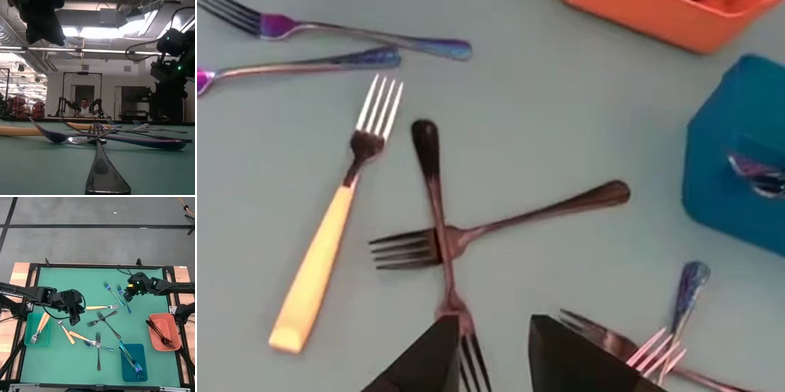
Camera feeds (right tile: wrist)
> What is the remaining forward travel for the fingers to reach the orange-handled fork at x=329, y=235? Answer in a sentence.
The axial distance from the jaws to the orange-handled fork at x=329, y=235 is 18 centimeters.
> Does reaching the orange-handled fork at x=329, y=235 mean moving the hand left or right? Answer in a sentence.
To grasp the orange-handled fork at x=329, y=235, the jaws have to slide left.
